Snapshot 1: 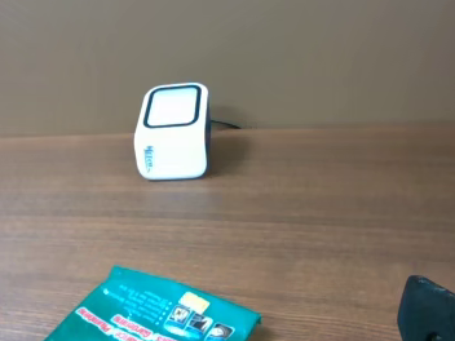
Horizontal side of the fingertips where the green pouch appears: left
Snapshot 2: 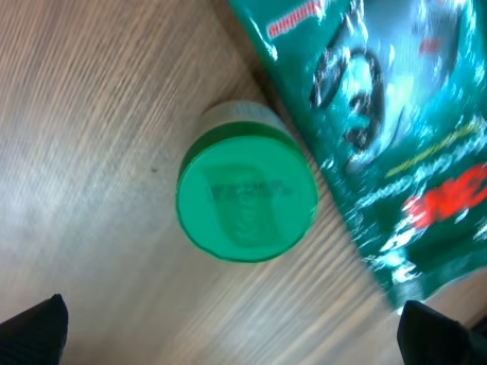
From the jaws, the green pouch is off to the right as seen in the photo.
